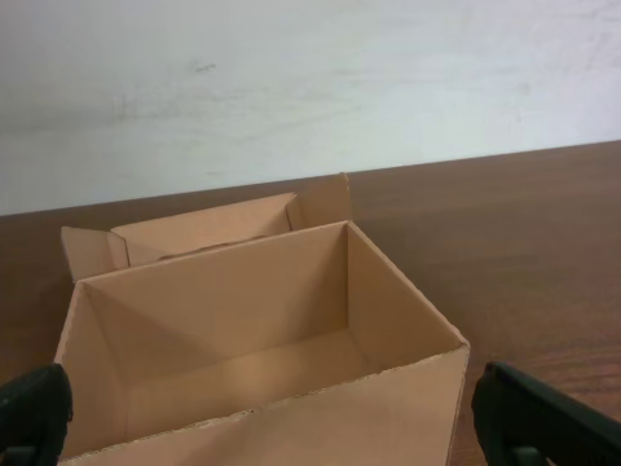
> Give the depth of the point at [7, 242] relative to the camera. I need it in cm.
51.6 cm.
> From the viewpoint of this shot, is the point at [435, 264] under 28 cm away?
No.
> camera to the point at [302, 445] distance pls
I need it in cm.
18.8 cm.
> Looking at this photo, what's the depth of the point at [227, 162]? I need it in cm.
60.6 cm.
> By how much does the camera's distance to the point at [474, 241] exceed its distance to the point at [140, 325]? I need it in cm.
17.0 cm.
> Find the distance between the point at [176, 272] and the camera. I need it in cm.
27.7 cm.
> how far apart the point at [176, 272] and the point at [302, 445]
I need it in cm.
14.2 cm.
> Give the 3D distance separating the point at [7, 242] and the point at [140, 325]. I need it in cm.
36.2 cm.
